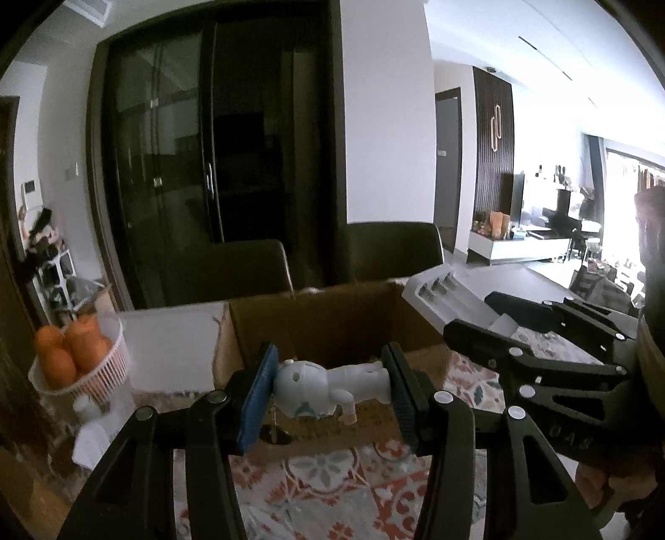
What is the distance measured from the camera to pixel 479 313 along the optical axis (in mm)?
152

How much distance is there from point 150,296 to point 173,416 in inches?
71.81

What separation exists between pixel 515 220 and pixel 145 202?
146.04 inches

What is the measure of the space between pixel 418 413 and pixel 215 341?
0.48 meters

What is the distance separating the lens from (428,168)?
4.748 feet

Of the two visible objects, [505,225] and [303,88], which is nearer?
[303,88]

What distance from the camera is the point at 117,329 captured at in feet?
1.20

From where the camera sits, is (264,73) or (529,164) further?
(529,164)

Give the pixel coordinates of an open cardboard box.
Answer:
(316, 321)

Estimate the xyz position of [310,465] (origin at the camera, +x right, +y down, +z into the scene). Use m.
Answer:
(-0.025, 0.228, 0.238)

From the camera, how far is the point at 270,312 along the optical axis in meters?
0.32

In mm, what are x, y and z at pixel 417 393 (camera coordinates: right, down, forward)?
(28, 41, 76)

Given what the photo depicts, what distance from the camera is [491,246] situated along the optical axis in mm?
2265

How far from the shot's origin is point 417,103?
1266mm

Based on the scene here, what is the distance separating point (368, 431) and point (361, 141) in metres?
1.38

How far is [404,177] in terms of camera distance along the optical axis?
143.6 cm

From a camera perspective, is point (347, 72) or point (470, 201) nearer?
point (347, 72)

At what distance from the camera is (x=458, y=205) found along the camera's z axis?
9.160 feet

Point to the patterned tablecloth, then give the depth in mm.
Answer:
(332,481), 219 mm
